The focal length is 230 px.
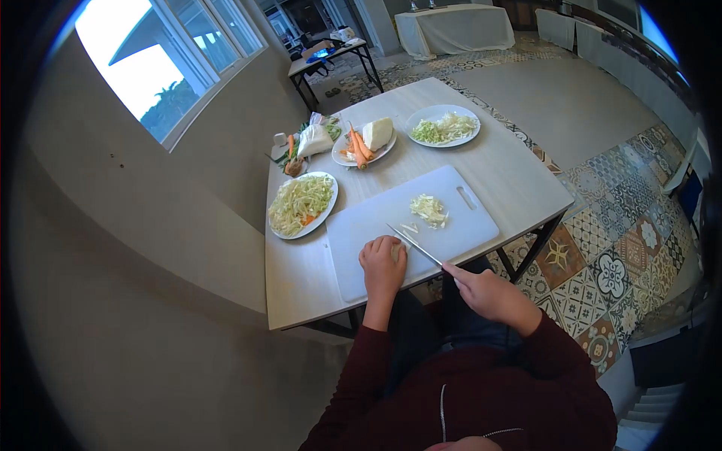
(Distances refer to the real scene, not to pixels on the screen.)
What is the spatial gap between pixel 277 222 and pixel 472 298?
1.666ft

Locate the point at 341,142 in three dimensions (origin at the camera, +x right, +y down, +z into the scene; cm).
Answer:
(-6.3, -26.7, 71.3)

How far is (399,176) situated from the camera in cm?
58.6

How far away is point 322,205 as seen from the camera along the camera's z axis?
1.949 ft

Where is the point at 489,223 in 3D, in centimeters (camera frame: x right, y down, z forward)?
(26.6, -0.5, 42.9)

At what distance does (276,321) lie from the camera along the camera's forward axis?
0.484 metres

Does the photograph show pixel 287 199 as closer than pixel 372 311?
No

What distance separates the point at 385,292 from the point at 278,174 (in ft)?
1.991

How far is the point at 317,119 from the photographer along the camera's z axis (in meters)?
0.782

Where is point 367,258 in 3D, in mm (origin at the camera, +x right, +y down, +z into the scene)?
(13, 65, 446)

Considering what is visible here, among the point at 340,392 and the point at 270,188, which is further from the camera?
the point at 270,188

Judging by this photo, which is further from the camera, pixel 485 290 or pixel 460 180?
pixel 460 180

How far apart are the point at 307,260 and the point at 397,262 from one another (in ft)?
0.759

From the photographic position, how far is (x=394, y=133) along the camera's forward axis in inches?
25.34

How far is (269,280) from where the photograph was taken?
0.561m

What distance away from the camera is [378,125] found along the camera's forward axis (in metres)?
0.593

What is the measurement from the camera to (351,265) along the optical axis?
496mm

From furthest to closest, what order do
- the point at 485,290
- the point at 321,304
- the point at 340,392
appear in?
the point at 321,304, the point at 340,392, the point at 485,290

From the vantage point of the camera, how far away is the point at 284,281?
0.539 meters

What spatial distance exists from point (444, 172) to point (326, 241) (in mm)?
336

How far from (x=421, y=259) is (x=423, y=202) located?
0.129 metres

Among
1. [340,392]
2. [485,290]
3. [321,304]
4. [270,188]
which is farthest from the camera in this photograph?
[270,188]

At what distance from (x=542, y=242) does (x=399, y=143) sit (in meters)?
0.540
